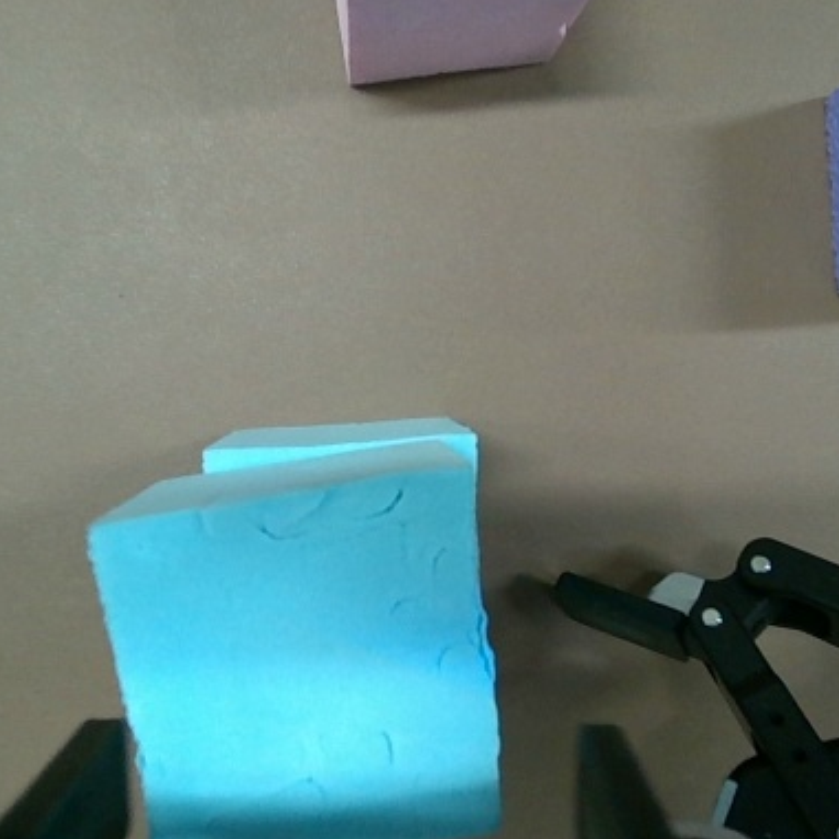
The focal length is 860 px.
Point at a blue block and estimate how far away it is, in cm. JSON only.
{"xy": [300, 644], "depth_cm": 12.8}
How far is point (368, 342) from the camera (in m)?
0.247
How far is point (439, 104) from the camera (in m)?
0.243
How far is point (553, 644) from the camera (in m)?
0.257
